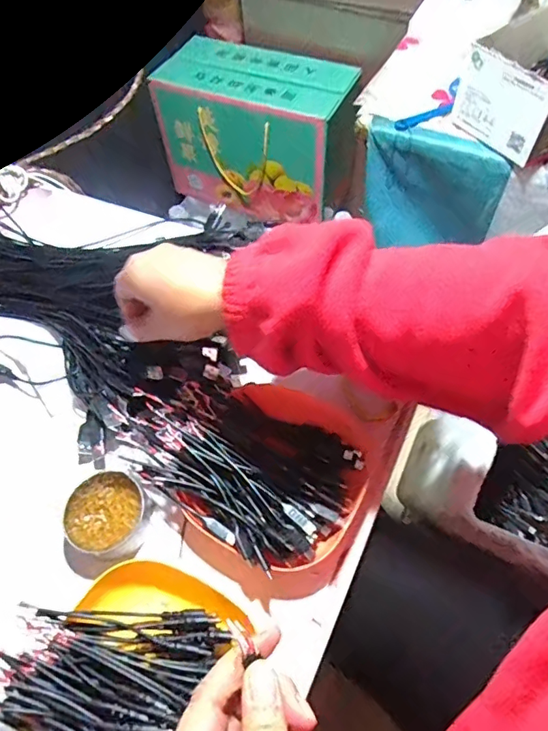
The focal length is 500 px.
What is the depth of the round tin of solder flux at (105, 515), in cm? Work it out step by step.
Edge pixels: (105, 470), (105, 558)
Actual size ≈ 7.0 cm
Size in the image = 558 - 470 = 88 px
Depth = focal length · actual size / size in the image = 500 · 7.0 / 88 = 39.8 cm
